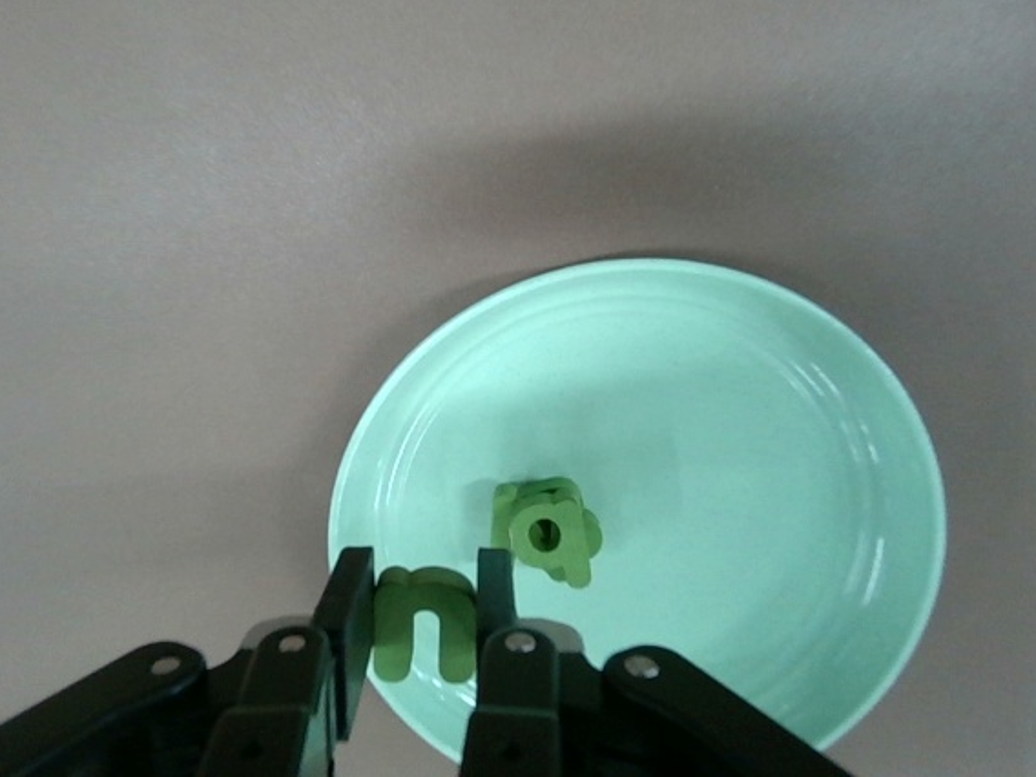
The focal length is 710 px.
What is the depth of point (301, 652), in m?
0.12
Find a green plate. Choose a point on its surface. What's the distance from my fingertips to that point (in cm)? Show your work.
Where the fingertips would meet: at (423, 614), depth ≈ 16.4 cm
Green plate: at (746, 453), depth ≈ 24.4 cm
Forward = object depth - fingertip depth = 24.4 - 16.4 = 8.0 cm
Right of the fingertips ≈ 10.7 cm
Down from the fingertips ≈ -2.5 cm
Distance = √(forward² + right² + down²) = √(8.0² + 10.7² + (-2.5)²) = 13.6 cm
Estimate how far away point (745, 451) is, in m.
0.24
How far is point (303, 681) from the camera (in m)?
0.11
